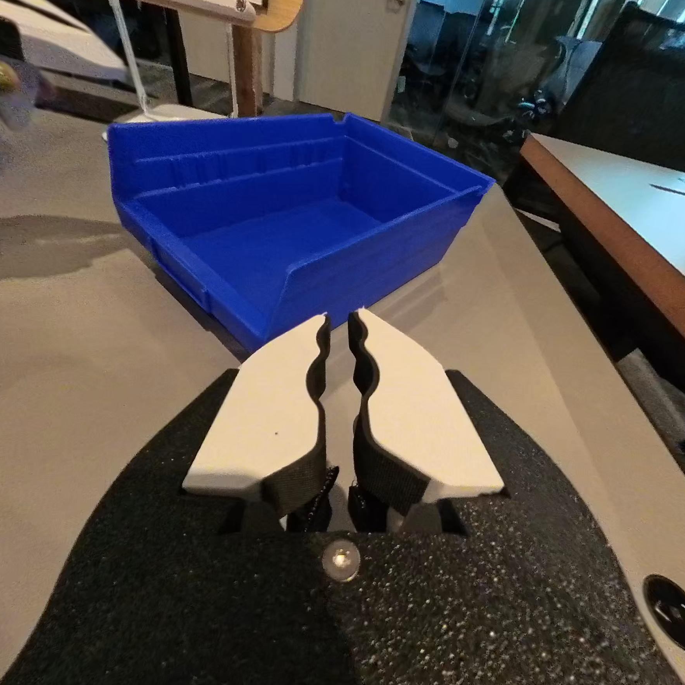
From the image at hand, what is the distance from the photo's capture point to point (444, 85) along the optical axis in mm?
3420

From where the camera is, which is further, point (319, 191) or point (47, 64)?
point (319, 191)

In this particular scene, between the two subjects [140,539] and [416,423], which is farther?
[416,423]

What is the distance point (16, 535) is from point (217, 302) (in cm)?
15.5

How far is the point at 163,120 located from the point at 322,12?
3.51 meters

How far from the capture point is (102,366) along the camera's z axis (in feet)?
0.72

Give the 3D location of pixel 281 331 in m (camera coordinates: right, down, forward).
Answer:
(-0.041, -0.007, 0.206)

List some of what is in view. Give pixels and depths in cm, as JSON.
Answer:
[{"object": "grey table", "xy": [69, 375], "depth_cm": 21.0}]

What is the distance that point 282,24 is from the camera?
424mm

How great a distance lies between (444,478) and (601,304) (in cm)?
48.0

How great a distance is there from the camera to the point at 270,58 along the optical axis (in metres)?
3.06

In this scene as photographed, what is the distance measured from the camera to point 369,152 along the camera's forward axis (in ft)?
1.30

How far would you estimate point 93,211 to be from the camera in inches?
13.15

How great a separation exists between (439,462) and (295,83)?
4.14 metres

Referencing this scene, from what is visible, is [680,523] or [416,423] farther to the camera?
[680,523]

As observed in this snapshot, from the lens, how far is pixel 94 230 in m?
0.31

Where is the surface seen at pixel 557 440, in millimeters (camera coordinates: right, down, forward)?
(171, 78, 250)

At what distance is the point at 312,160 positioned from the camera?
38.9 cm
